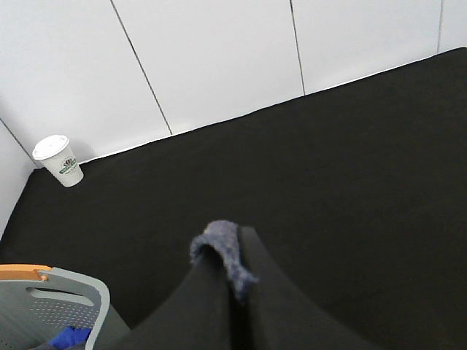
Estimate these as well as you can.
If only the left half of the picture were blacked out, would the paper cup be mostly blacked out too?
Yes.

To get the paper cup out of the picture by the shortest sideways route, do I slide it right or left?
Left.

